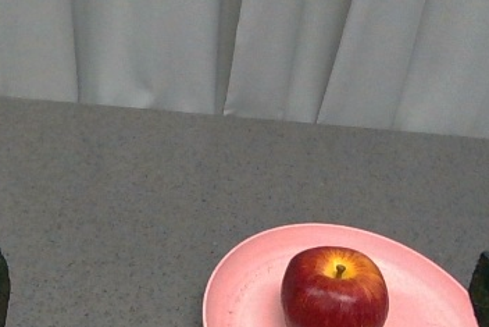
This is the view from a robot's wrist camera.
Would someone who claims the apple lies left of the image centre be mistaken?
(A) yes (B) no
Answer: A
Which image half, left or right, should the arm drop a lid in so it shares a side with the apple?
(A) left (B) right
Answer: B
